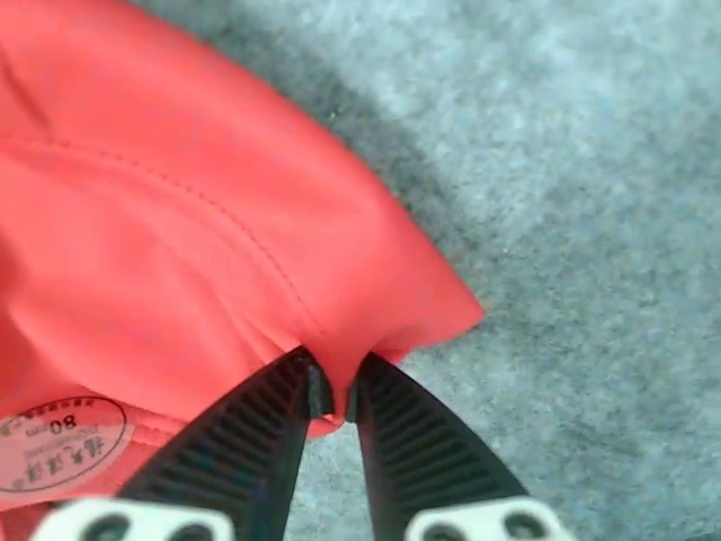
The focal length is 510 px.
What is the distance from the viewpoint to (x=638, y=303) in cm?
12.6

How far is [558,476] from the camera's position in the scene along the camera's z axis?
154 millimetres

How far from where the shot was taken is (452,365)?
138mm

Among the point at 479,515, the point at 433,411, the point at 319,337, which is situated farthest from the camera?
the point at 319,337

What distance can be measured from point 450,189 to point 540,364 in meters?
0.055

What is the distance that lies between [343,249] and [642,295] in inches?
2.92

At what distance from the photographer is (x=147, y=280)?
4.89 inches

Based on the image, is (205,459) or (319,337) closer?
(205,459)

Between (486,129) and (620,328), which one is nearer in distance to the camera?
(486,129)

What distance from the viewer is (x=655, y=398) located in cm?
13.9

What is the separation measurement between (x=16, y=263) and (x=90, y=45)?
5.7 cm

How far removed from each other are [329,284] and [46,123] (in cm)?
6.9

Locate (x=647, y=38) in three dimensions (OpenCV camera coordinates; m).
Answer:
(0.053, -0.045, 0.099)

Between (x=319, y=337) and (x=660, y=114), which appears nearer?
(x=660, y=114)

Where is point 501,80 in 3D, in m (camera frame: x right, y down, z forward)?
(0.027, -0.039, 0.104)

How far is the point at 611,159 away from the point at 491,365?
6.0cm

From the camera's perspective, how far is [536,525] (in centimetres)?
7.4

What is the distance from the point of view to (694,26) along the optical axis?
0.097 m

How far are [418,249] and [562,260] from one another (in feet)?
0.117

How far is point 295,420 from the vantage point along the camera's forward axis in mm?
105

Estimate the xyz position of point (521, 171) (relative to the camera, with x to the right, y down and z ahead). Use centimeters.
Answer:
(3.3, -2.2, 11.2)

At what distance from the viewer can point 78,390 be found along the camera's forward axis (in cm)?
14.0

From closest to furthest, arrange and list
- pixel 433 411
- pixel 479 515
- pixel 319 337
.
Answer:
pixel 479 515, pixel 433 411, pixel 319 337
